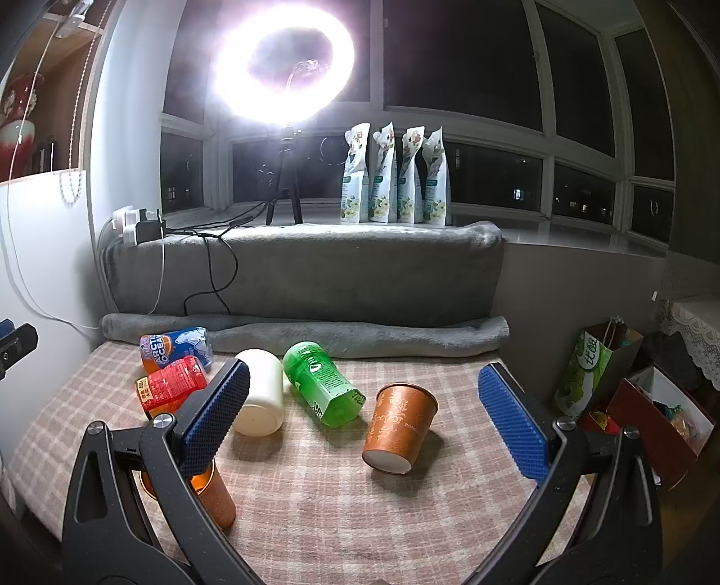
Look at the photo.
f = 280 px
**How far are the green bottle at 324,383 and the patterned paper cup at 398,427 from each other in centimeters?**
10.5 centimeters

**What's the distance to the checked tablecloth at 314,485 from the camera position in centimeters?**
22.6 centimeters

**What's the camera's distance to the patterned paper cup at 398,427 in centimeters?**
24.3 centimeters

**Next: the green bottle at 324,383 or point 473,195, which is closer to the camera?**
The green bottle at 324,383

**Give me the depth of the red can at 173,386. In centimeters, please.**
25.1 centimeters

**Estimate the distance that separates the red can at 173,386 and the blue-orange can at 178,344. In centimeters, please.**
13.4 centimeters

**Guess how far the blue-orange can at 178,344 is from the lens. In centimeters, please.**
36.2 centimeters

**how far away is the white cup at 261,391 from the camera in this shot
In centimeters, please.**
27.6 centimeters

